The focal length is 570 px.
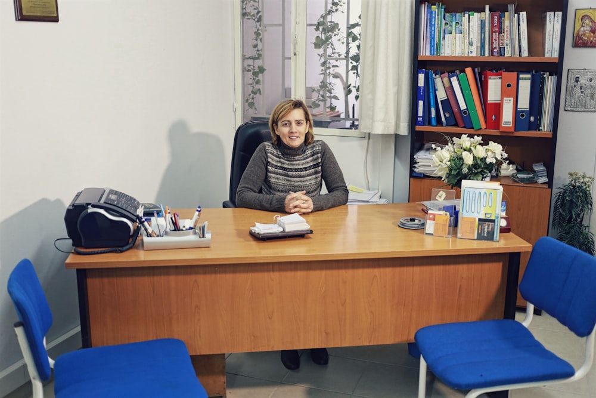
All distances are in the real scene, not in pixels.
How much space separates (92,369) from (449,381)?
45.5 inches

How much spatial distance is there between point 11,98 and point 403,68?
239cm

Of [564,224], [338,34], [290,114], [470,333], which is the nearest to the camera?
[470,333]

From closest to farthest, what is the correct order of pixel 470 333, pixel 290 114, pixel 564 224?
pixel 470 333
pixel 290 114
pixel 564 224

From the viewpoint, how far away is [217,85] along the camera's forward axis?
426 centimetres

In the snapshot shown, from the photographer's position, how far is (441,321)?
7.77ft

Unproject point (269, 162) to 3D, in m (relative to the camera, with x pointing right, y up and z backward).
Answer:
(-0.15, 0.19, -3.01)

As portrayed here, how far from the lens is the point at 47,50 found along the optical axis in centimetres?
262

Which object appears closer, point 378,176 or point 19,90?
point 19,90

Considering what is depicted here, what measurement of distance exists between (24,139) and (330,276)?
1.49 metres

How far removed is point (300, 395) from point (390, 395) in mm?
403

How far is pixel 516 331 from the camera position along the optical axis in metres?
2.14

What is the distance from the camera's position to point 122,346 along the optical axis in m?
2.00

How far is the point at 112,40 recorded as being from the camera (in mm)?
3049

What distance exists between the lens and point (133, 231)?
2.25 m

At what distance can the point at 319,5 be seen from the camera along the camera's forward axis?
4.15 metres

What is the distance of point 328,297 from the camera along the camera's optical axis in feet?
7.52

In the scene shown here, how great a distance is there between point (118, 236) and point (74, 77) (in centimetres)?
103

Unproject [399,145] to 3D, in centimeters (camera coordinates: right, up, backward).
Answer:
(73, 38, -411)

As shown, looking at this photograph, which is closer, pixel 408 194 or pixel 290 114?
pixel 290 114

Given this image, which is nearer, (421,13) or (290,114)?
(290,114)

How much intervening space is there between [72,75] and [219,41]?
166 centimetres

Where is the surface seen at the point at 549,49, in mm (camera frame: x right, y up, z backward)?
(1476, 879, -3350)
